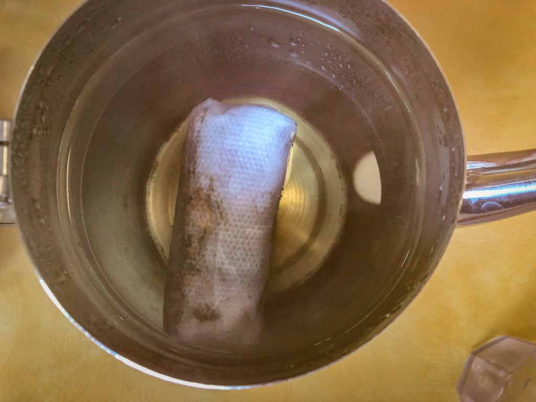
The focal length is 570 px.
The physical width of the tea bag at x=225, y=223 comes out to 0.9 inches.
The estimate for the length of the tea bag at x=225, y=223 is 2.4 inches.
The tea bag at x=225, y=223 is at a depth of 5.5 inches.
